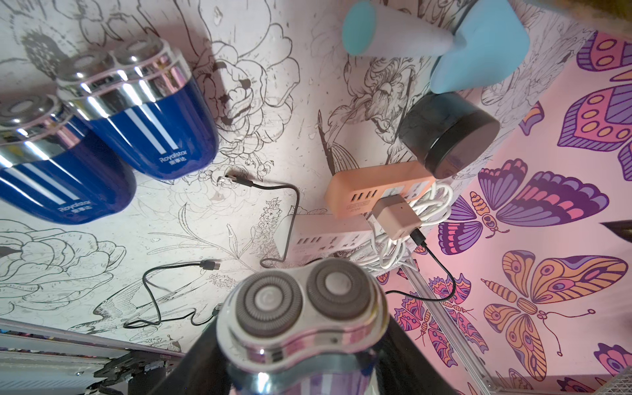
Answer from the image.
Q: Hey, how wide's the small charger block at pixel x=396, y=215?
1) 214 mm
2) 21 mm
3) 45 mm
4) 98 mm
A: 3) 45 mm
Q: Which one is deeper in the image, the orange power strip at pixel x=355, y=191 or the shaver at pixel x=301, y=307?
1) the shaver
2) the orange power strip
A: 2) the orange power strip
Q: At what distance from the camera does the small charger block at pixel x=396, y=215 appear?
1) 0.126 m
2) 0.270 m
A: 2) 0.270 m
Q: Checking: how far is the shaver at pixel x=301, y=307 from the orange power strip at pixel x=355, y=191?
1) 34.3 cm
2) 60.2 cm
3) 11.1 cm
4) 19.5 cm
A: 4) 19.5 cm
